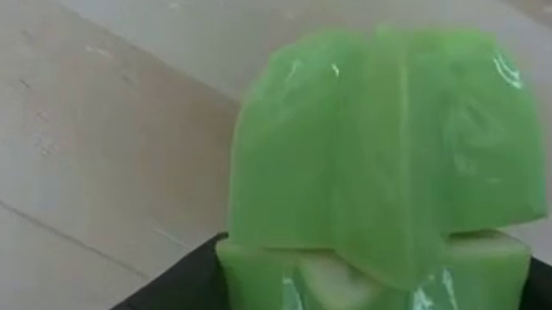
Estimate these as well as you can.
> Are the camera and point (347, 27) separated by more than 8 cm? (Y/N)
Y
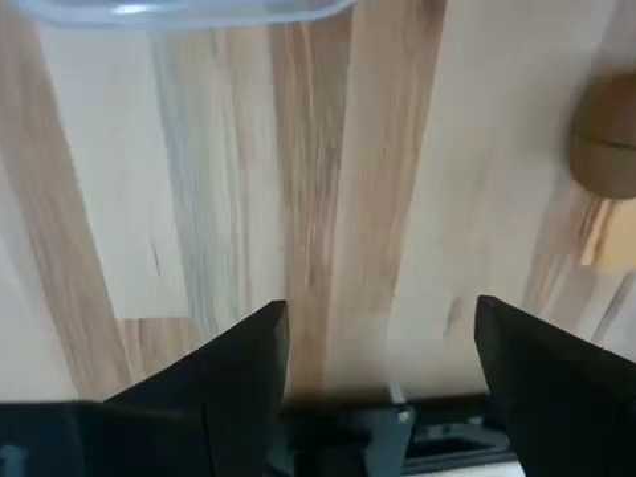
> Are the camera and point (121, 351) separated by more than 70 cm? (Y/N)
N
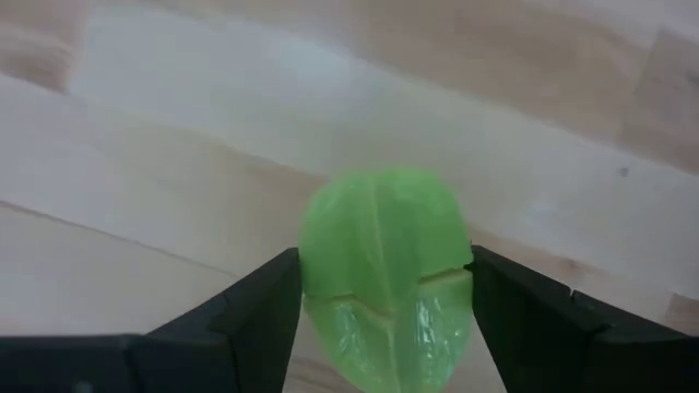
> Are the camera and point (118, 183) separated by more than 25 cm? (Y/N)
N
